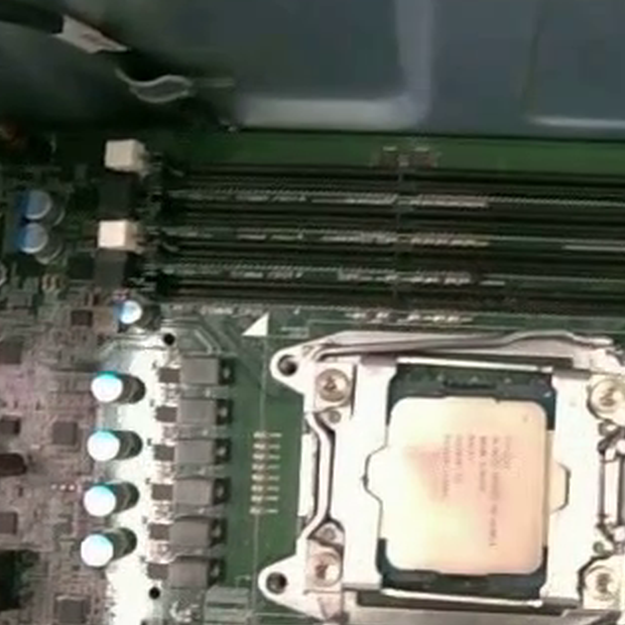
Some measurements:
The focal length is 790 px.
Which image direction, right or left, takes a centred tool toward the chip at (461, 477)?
right
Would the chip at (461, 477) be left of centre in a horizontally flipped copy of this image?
yes
